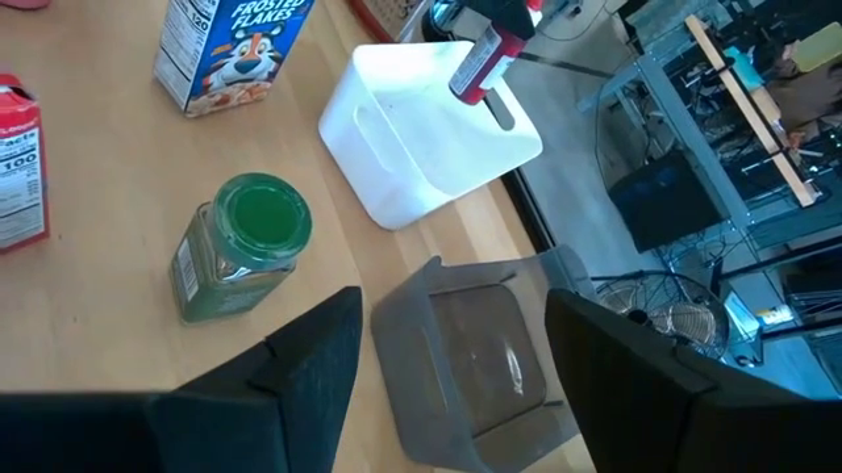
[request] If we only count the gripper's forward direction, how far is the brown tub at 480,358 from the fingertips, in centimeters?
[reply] 22.0 cm or so.
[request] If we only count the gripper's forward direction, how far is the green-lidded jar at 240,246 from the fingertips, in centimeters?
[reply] 7.2 cm or so.
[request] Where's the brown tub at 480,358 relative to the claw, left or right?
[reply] Should be right.
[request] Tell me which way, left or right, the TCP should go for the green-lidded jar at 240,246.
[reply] Left, I think.
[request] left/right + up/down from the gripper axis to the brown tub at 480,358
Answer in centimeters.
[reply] It's 4.4 cm to the right and 18.0 cm down.
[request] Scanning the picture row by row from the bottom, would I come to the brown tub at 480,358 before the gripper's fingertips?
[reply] Yes.
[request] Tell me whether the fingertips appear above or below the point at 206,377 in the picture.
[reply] In the picture, the fingertips are above the point at 206,377.
